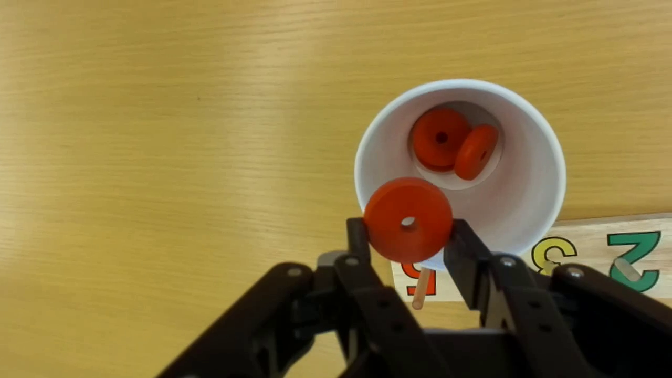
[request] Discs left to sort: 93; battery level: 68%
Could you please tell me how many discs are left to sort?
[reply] There are 93 discs left to sort.
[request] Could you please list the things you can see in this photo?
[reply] I can see a black gripper, red-orange discs with holes, a white round container, and a wooden board with colourful numbers on a wooden surface.
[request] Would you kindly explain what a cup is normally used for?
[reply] A cup is normally used for holding drinks.
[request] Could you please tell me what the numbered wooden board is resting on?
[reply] On the wooden table.
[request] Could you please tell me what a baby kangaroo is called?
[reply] A baby kangaroo is called a joey.
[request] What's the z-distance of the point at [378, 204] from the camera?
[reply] I'd say 6.3 inches.
